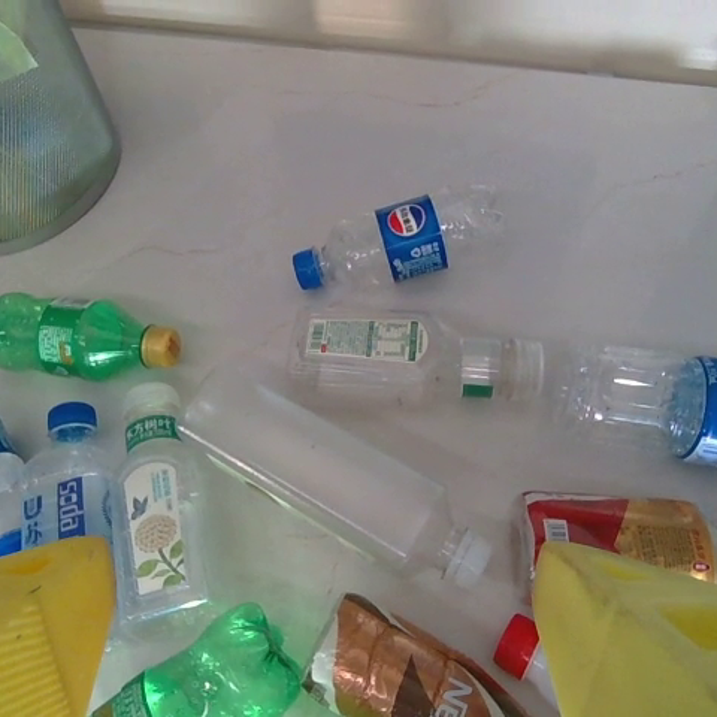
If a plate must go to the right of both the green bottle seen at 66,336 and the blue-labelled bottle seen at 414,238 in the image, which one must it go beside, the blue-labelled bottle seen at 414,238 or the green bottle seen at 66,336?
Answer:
the blue-labelled bottle
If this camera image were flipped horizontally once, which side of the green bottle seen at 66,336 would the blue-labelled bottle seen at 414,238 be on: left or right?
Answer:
left
